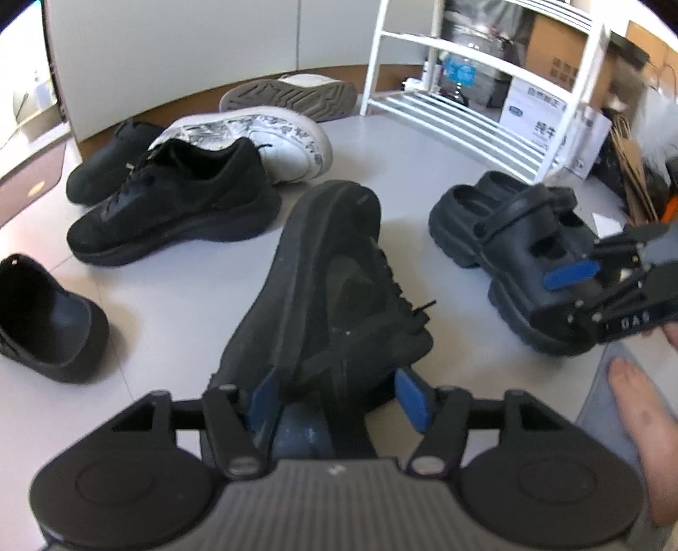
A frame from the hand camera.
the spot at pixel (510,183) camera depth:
0.377 meters.
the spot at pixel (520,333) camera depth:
0.293 meters.
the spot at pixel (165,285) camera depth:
0.317 meters.
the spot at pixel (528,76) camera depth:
0.379 meters.
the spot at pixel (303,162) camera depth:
0.375 meters.
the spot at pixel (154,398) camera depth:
0.084 meters.
